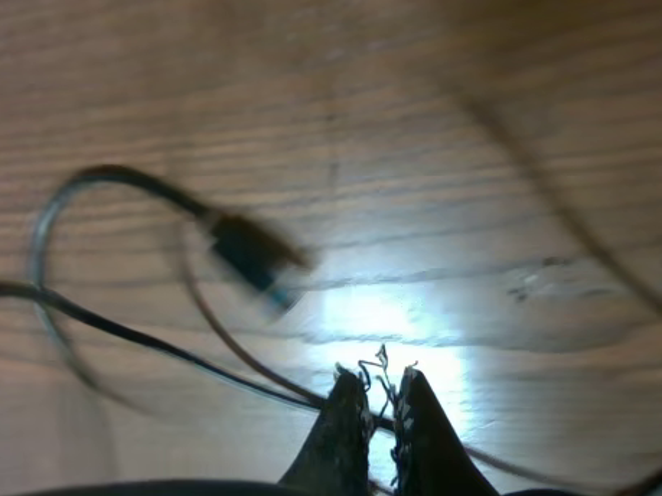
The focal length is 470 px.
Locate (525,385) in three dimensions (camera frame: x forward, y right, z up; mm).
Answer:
(184, 80, -56)

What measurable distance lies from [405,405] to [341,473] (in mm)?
19

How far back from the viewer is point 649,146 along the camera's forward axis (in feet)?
0.468

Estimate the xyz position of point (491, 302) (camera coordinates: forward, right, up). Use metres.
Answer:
(0.176, 0.062, -0.021)

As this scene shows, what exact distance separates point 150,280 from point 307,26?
128mm

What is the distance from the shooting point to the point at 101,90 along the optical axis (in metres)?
0.189

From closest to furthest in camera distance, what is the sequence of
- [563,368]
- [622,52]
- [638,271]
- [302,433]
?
[622,52] → [638,271] → [563,368] → [302,433]

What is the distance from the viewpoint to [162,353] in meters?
0.230

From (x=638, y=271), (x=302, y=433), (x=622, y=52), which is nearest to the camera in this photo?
(x=622, y=52)

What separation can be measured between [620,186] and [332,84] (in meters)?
0.105

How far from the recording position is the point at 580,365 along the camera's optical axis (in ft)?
0.574

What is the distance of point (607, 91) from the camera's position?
141mm

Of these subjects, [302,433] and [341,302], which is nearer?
[341,302]

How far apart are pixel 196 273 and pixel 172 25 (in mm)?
97

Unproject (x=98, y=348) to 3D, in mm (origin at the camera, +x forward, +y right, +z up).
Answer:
(239, -113, -49)

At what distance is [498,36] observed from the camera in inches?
5.70

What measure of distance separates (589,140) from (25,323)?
26.7cm

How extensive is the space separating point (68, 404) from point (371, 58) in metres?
0.235

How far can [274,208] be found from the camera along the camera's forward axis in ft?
0.614

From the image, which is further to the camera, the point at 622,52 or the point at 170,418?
the point at 170,418

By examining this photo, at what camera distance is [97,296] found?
227mm

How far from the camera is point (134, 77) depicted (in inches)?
7.23

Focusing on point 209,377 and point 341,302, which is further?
point 209,377
